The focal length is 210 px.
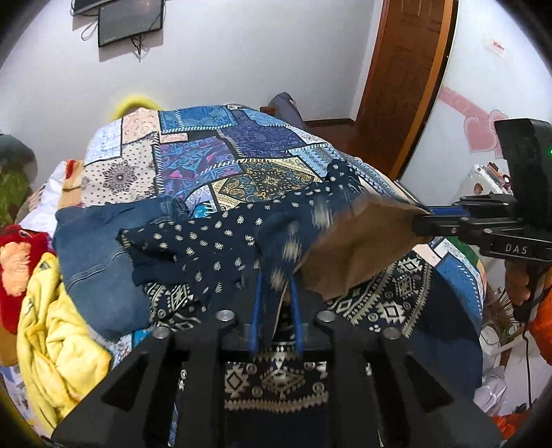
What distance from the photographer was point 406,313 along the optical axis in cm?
20.7

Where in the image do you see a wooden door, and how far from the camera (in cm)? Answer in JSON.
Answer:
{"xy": [399, 76], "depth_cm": 135.2}

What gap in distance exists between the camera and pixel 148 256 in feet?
0.879

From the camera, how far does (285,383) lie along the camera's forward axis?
0.558ft

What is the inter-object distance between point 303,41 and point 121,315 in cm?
192.0

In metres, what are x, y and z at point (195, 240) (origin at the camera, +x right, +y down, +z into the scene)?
(-0.111, 0.026, 0.276)

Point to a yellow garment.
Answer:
[56,345]

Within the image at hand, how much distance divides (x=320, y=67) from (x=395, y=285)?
75.53 inches

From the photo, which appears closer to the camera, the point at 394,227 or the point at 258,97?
the point at 394,227

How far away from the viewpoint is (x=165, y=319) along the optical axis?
23.4 cm

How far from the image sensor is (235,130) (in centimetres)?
59.9

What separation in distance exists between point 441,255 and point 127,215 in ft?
2.109

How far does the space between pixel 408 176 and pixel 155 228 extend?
1.472 meters

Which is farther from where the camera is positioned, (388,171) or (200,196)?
(388,171)

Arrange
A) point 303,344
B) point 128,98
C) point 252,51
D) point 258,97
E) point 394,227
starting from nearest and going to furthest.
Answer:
point 303,344 < point 394,227 < point 128,98 < point 252,51 < point 258,97

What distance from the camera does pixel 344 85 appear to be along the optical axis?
1.759m

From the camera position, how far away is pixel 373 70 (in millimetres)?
1564

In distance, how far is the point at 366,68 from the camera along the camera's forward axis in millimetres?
1618

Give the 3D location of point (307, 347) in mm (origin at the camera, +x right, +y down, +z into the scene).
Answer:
(11, 45, 65)
